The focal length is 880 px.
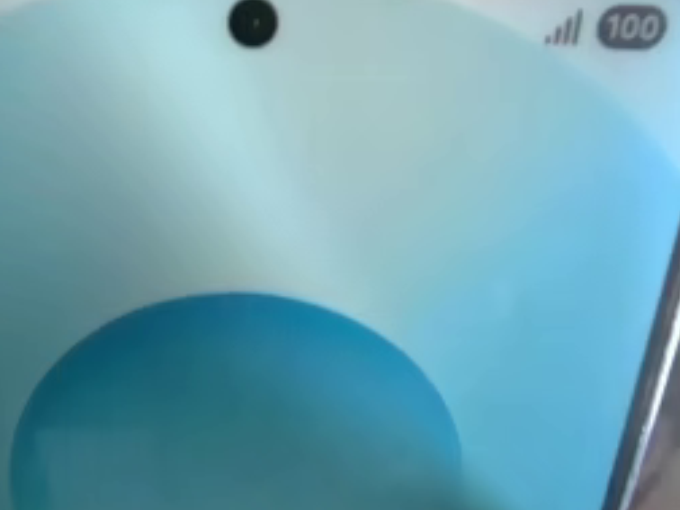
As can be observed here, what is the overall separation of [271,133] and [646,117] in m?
0.028

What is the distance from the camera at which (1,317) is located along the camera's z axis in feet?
0.222

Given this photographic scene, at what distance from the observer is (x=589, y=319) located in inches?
2.89

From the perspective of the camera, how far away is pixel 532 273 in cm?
7.2

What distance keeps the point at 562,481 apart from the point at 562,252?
0.021 meters

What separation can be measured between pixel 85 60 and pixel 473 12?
28mm

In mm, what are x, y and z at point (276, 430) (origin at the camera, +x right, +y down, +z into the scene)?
(-6, 15, 74)

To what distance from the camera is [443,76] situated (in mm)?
66

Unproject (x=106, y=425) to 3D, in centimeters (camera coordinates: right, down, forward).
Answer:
(-2.0, 1.4, 7.2)

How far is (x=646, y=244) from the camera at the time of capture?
72 mm

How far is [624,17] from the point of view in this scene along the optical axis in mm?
66

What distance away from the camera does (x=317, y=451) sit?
0.075 meters

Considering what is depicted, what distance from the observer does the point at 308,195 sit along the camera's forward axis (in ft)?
0.223

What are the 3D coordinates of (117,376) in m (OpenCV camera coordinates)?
(-0.019, 0.010, 0.071)

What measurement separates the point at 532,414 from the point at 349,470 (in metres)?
0.016

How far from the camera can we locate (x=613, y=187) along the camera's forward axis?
0.070m

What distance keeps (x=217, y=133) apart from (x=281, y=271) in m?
0.012
